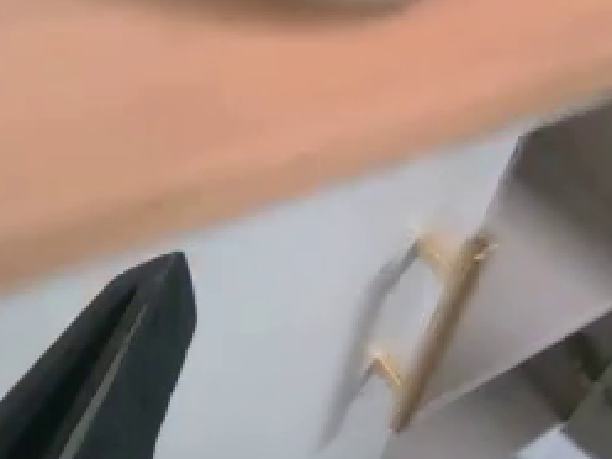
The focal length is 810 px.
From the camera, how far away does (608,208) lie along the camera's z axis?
2.514 ft

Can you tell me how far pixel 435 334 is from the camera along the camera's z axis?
1.234 feet

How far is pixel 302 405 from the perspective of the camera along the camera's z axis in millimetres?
358

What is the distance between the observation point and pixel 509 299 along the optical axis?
65.9 cm

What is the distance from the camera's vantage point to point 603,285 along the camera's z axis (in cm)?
69.7

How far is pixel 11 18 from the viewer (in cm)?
20.0

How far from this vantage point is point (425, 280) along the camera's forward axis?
0.327 metres

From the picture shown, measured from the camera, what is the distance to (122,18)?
8.21 inches
